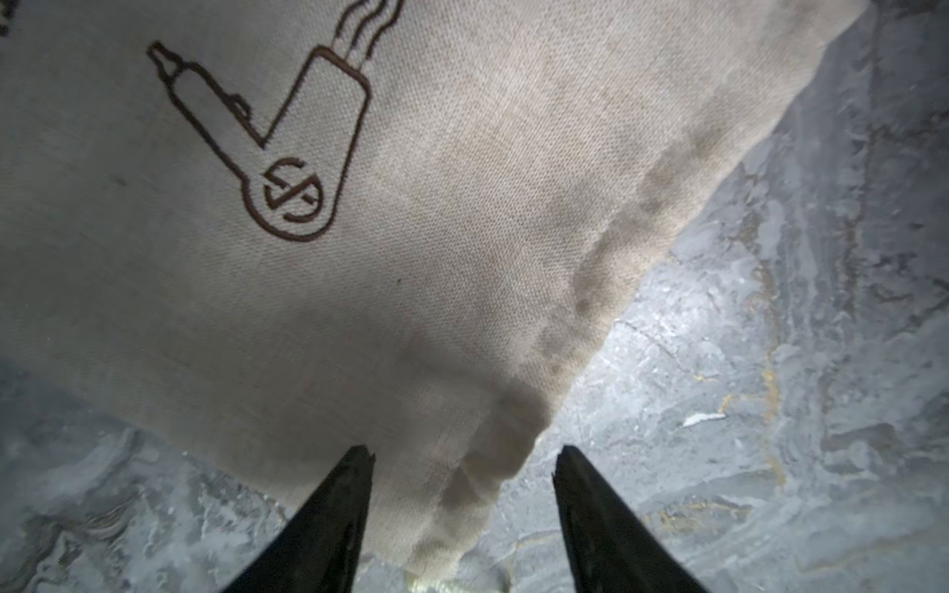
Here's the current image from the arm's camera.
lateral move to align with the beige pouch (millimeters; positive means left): +39
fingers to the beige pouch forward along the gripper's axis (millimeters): 36
